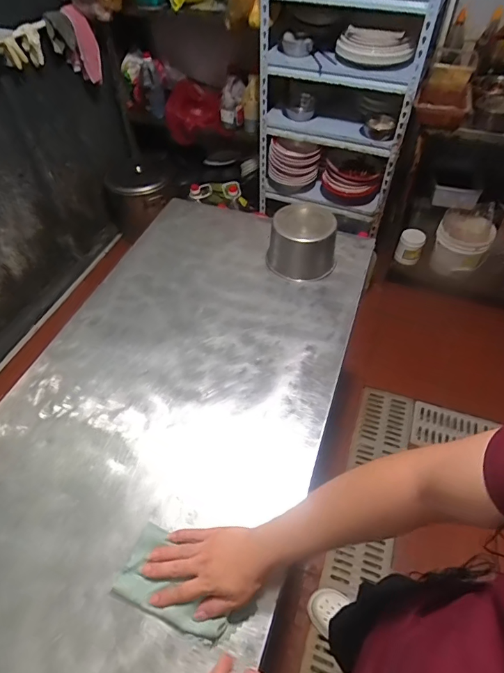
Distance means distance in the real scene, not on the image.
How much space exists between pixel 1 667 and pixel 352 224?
6.644 ft

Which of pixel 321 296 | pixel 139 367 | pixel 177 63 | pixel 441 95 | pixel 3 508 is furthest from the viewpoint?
pixel 177 63

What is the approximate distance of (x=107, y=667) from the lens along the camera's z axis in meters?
0.525

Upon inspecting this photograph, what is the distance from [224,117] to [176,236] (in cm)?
119.9

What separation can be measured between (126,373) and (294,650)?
1001mm

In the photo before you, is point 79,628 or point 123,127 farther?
point 123,127

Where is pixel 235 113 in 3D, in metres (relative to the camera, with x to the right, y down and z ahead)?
(-0.079, -1.084, 1.973)

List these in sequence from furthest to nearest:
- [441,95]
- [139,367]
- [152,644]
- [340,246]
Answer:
[441,95], [340,246], [139,367], [152,644]

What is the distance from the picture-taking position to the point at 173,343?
901 millimetres

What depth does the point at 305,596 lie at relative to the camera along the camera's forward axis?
126.7 cm

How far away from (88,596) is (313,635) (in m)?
0.933

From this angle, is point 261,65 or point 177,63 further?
point 177,63

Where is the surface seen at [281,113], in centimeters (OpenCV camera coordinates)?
(13.0, -98.0, 178.4)

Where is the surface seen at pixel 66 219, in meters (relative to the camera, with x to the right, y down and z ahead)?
(-0.970, -0.610, 2.123)

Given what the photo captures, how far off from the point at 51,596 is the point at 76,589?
0.033 metres

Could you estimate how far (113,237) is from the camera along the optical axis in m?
2.415

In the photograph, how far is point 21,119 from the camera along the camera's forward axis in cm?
173.4

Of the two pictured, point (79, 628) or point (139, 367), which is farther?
point (139, 367)

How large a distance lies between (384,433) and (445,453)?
137.1cm

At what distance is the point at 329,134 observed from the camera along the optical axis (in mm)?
1726

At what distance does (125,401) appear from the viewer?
768mm

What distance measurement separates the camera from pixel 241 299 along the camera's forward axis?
97.2cm

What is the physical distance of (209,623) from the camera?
54.7 cm
